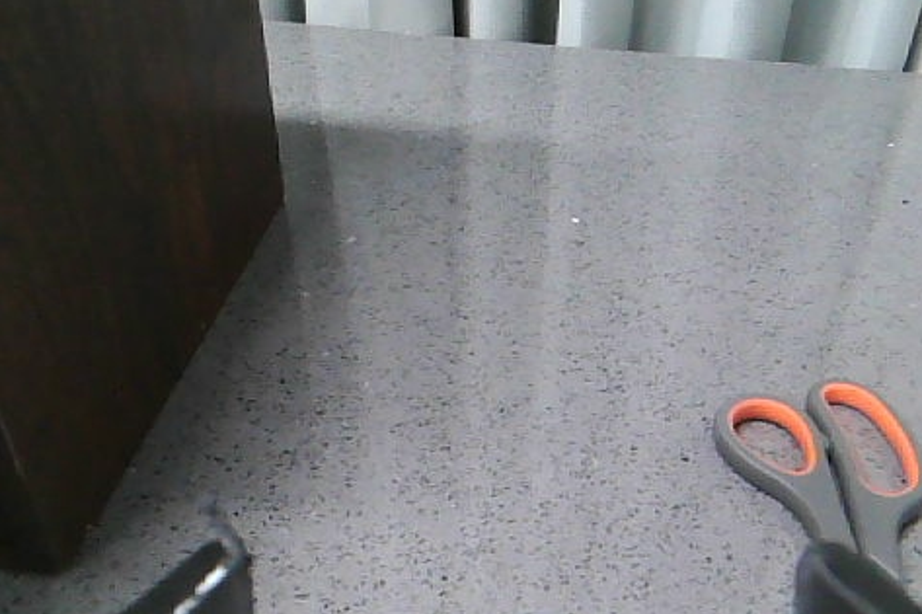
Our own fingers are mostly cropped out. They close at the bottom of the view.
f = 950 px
how far forward must the claw go to be level with the scissors
Measure in cm. -> 21.1 cm
left or right of the gripper, the scissors? -> Right
